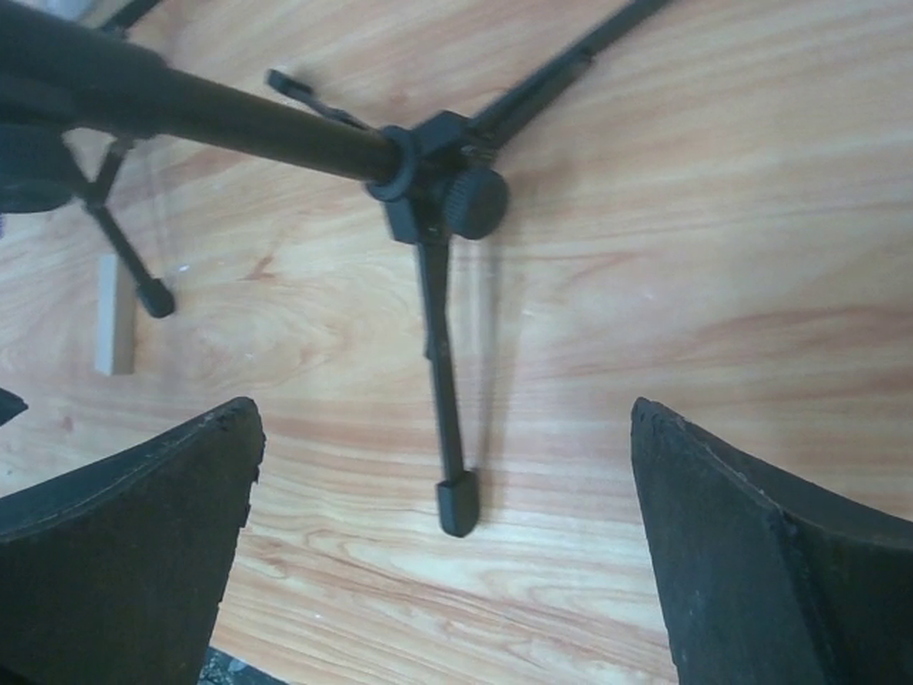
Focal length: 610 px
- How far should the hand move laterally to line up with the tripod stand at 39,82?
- 6.9 cm left or so.
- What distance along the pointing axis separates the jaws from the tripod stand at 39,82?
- Approximately 2.1 cm.
